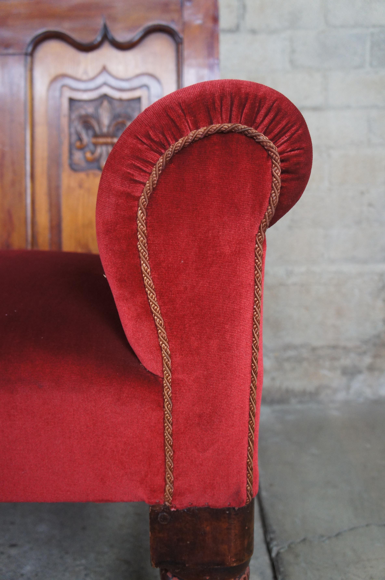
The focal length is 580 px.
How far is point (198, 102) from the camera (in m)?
0.580
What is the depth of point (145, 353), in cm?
62.0
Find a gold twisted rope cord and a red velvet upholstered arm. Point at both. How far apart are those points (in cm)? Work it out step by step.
Gold twisted rope cord: pixel (256, 294), depth ≈ 62.5 cm
Red velvet upholstered arm: pixel (201, 266), depth ≈ 60.6 cm
Offset across the image ≈ 6.6 cm
Depth offset = 62.5 - 60.6 = 1.9 cm
Distance = √(offset across the image² + depth offset²) = √(6.6² + 1.9²) = 6.9 cm
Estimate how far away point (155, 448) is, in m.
0.621
